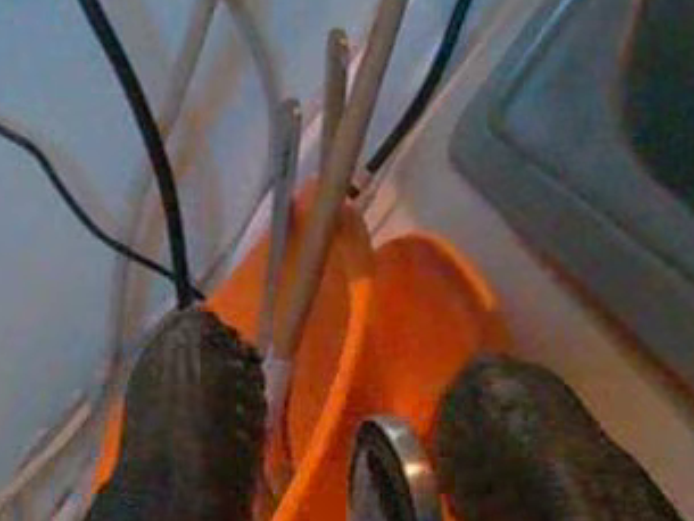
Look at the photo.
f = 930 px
Could you estimate how far point x=44, y=315 is from the camera (mm)? Digits only.
438
Can you estimate how far point x=478, y=28 is from point x=426, y=164 (mm)? Digits only.
70
Point x=37, y=458 is how far from the camera (mm)? Digits only.
467
Camera distance of point x=360, y=378 (mm)? Digits only.
218
Say the depth of point x=426, y=164. In mm, please. Digits only.
387
Between point x=37, y=458 and point x=44, y=315, what's the distance (mm)? Digits only.
85
In this picture, how far from the camera is point x=321, y=433 (mm)? Digits only.
202
Point x=478, y=28 — depth (mm)? Digits only.
412
